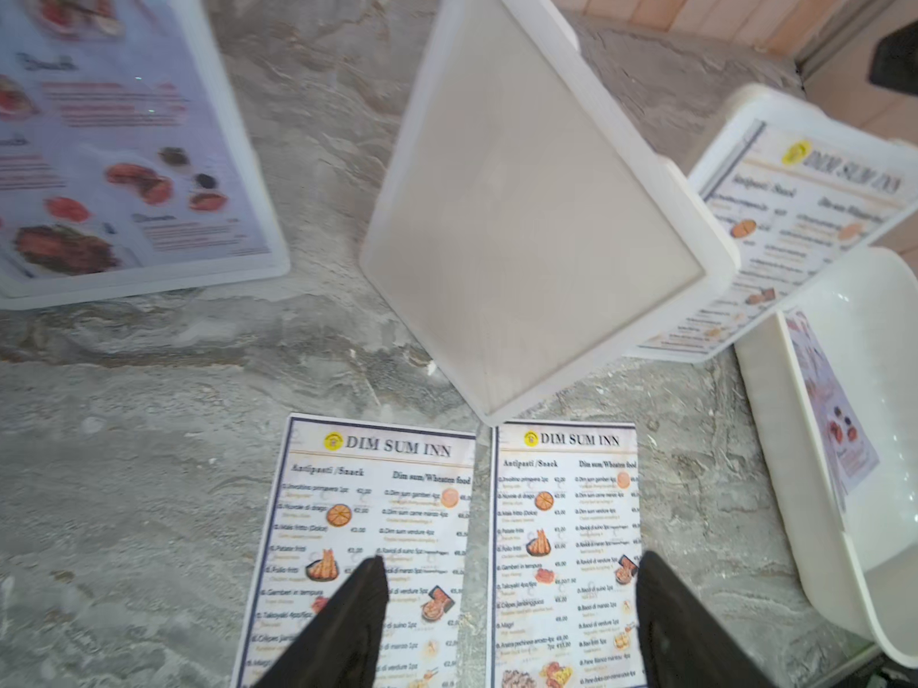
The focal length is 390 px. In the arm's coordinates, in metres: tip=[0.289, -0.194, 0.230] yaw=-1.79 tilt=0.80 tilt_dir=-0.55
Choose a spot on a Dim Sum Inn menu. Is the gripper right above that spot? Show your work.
Dim Sum Inn menu: at (372, 485)
Spot straight below the gripper: (419, 504)
Error right in the image ≈ -0.035 m
Error up in the image ≈ 0.013 m
Image right, in the arm's axes = (cos(yaw), sin(yaw)) = (cos(-1.79), sin(-1.79)) = (-0.217, -0.976)
Image up, in the arm's axes = (-sin(yaw), cos(yaw)) = (0.976, -0.217)
Move = error right * image right + error up * image up = -0.035 * (-0.217, -0.976) + 0.013 * (0.976, -0.217) = (0.020, 0.031) m
Goal = tip + move = (0.289, -0.194) + (0.020, 0.031) = (0.309, -0.163) m
Length of the move = sqrt(0.020^2 + 0.031^2) = 0.037 m
Lined up (within 0.02 m)? 0.037 >= 0.02, so no
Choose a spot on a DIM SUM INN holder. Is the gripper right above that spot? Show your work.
DIM SUM INN holder: at (544, 245)
Spot straight below the gripper: (419, 504)
Error right in the image ≈ 0.041 m
Error up in the image ≈ 0.129 m
Image right, in the arm's axes = (cos(yaw), sin(yaw)) = (cos(-1.79), sin(-1.79)) = (-0.217, -0.976)
Image up, in the arm's axes = (-sin(yaw), cos(yaw)) = (0.976, -0.217)
Move = error right * image right + error up * image up = 0.041 * (-0.217, -0.976) + 0.129 * (0.976, -0.217) = (0.117, -0.068) m
Goal = tip + move = (0.289, -0.194) + (0.117, -0.068) = (0.406, -0.262) m
Length of the move = sqrt(0.117^2 + (-0.068)^2) = 0.135 m
Lined up (within 0.02 m)? 0.135 >= 0.02, so no
